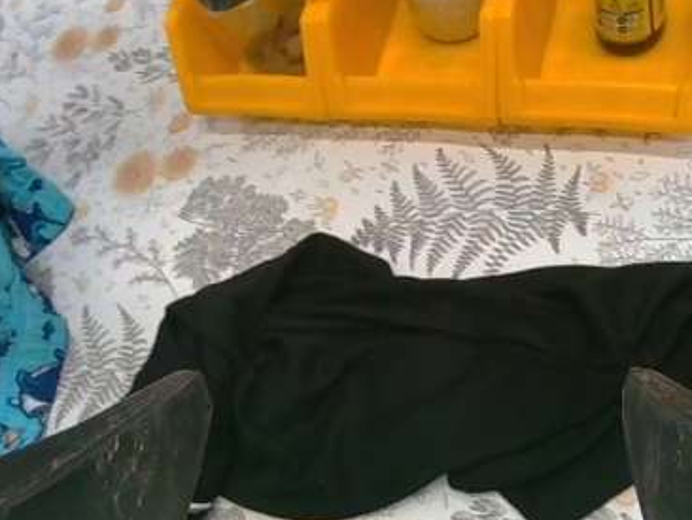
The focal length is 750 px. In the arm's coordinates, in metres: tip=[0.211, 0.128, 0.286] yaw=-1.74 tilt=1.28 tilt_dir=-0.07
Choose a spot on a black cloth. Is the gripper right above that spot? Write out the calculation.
Black cloth: at (363, 382)
Going straight down, the gripper lands at: (584, 518)
Error right in the picture ≈ -0.120 m
Error up in the picture ≈ 0.080 m
Picture right, in the arm's axes = (cos(yaw), sin(yaw)) = (cos(-1.74), sin(-1.74)) = (-0.168, -0.986)
Picture up, in the arm's axes = (-sin(yaw), cos(yaw)) = (0.986, -0.168)
Move = error right × picture right + error up × picture up = -0.120 × (-0.168, -0.986) + 0.080 × (0.986, -0.168) = (0.099, 0.105) m
New position = tip + move = (0.211, 0.128) + (0.099, 0.105) = (0.310, 0.233) m
Distance to move = √(0.099² + 0.105²) = 0.144 m
Lined up (within 0.02 m)? 0.144 ≥ 0.02, so no
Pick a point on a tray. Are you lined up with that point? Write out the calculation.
Tray: at (536, 67)
Going straight down, the gripper lands at: (584, 518)
Error right in the picture ≈ -0.005 m
Error up in the picture ≈ 0.278 m
Picture right, in the arm's axes = (cos(yaw), sin(yaw)) = (cos(-1.74), sin(-1.74)) = (-0.168, -0.986)
Picture up, in the arm's axes = (-sin(yaw), cos(yaw)) = (0.986, -0.168)
Move = error right × picture right + error up × picture up = -0.005 × (-0.168, -0.986) + 0.278 × (0.986, -0.168) = (0.275, -0.042) m
New position = tip + move = (0.211, 0.128) + (0.275, -0.042) = (0.486, 0.086) m
Distance to move = √(0.275² + (-0.042)²) = 0.278 m
Lined up (within 0.02 m)? 0.278 ≥ 0.02, so no
